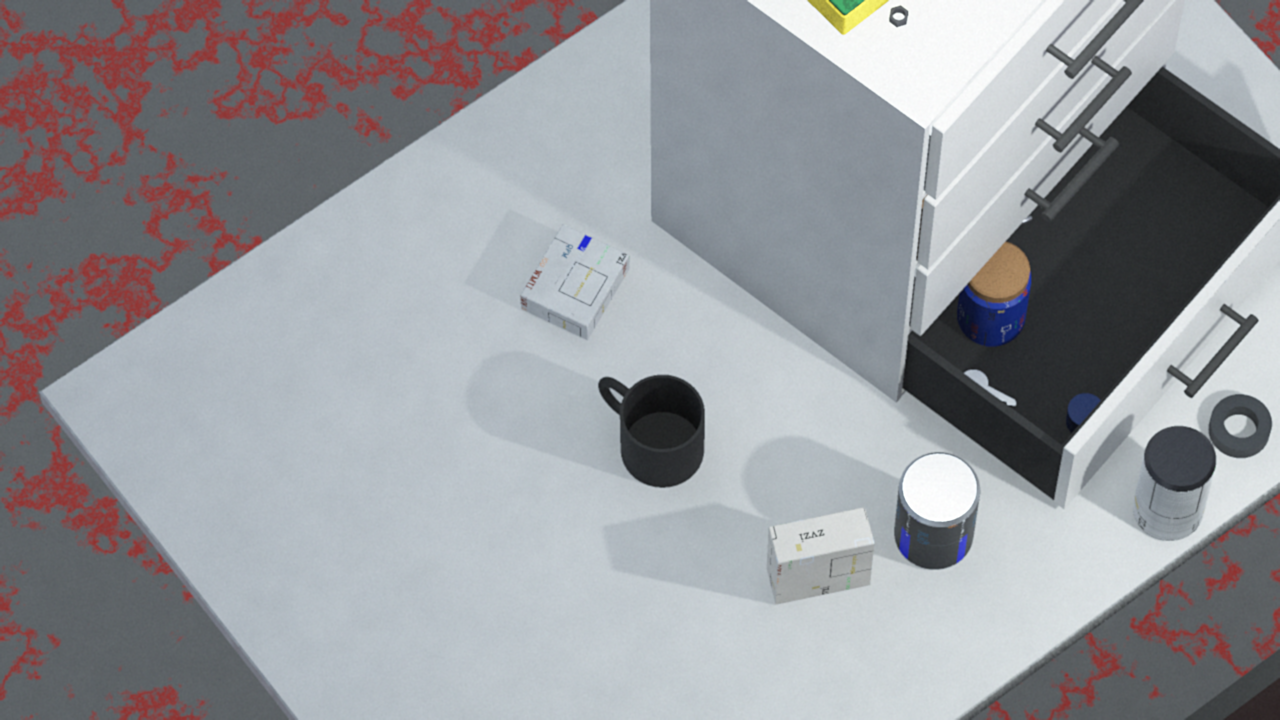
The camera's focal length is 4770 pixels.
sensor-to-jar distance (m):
4.4
